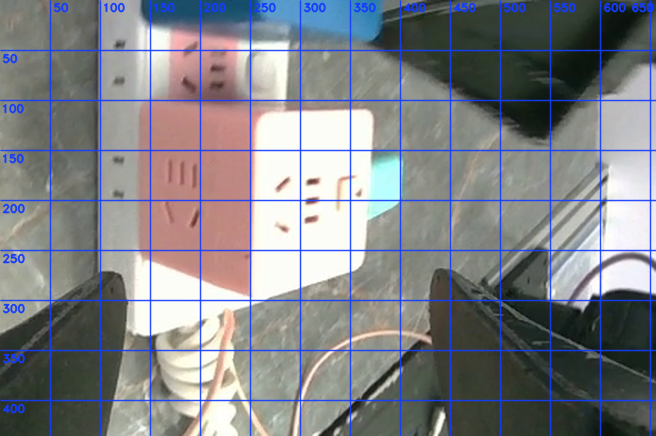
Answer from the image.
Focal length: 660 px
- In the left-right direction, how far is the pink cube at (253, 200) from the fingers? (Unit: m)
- Roughly 0.007 m to the left for the pink cube at (253, 200).
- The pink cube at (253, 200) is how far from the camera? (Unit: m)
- Approximately 0.202 m.
